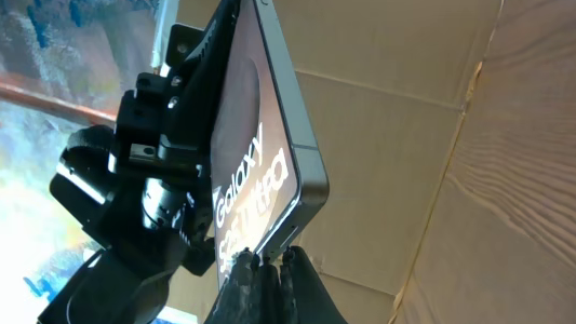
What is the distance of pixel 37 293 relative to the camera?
2.897ft

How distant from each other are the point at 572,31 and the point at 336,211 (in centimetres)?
45.4

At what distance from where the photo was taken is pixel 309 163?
90 mm

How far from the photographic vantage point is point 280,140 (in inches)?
3.95

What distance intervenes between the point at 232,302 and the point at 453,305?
51.5 cm

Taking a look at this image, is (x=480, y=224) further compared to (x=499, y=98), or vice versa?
(x=499, y=98)

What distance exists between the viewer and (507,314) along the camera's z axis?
37.8 cm

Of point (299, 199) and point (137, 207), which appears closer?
point (299, 199)

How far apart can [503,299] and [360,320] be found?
1.358 feet

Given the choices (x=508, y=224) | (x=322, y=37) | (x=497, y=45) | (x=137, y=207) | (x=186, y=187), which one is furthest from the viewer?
(x=322, y=37)

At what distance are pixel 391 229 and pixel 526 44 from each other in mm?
383

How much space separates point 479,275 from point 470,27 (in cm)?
42.3

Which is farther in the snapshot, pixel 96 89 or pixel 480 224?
pixel 96 89

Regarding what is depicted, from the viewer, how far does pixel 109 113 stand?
765 millimetres

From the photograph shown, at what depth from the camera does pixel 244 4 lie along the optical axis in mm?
150

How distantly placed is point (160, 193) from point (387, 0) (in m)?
0.590

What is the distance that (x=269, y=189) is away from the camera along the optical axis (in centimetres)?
10.3

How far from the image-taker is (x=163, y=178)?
0.192m

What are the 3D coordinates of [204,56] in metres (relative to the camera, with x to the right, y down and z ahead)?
(-0.041, -0.052, 0.169)

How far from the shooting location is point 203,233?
0.774 ft

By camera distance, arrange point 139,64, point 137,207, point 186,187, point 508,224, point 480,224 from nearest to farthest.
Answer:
1. point 186,187
2. point 137,207
3. point 508,224
4. point 480,224
5. point 139,64

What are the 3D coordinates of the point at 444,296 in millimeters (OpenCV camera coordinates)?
(226, 195, 530)

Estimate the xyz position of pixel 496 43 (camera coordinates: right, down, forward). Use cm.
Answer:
(34.2, -19.5, 59.3)
